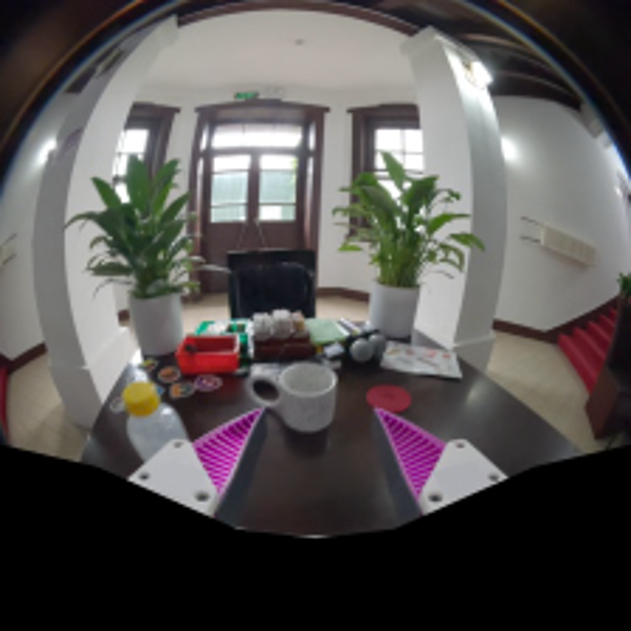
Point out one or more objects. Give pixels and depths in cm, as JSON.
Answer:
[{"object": "dark round table", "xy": [311, 480], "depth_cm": 28.7}, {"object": "white mug", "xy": [300, 398], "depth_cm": 35.1}]

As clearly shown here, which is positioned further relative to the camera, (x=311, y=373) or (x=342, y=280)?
(x=342, y=280)

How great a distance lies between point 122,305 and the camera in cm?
253.2

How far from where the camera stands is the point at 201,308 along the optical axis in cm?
302.9

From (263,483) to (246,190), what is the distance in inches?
145.05

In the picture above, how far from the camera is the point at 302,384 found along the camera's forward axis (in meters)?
0.422

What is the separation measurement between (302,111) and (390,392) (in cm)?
376.9

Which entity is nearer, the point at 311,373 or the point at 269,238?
the point at 311,373

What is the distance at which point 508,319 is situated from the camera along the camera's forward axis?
260.8cm

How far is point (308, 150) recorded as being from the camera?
310.9cm

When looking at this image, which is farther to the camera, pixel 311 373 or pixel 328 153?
pixel 328 153

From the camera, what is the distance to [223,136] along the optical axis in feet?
9.012

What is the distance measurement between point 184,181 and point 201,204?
1.534 ft

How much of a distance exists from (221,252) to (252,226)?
59.3cm

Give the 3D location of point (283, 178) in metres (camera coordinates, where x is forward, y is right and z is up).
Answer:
(3.294, -0.497, 2.047)

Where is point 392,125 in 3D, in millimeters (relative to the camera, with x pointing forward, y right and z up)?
(2737, 1158, 2854)

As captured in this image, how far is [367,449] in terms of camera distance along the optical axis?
1.120 feet

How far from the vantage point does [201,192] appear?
2.886m
